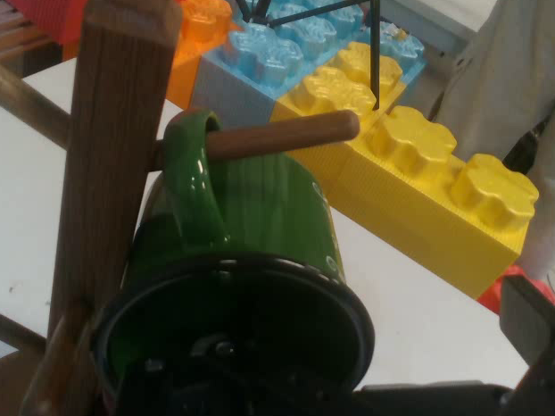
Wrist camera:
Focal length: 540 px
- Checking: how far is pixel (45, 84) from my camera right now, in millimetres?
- Maybe 558 millimetres.
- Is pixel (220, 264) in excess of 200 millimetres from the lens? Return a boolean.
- False
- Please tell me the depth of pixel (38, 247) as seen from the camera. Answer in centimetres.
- Somewhere near 42.4 centimetres.
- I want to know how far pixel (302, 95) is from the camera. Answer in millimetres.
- Its depth is about 943 millimetres.
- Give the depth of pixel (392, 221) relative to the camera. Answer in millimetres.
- Close to 885 millimetres.
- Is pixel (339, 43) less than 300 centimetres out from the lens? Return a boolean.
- True
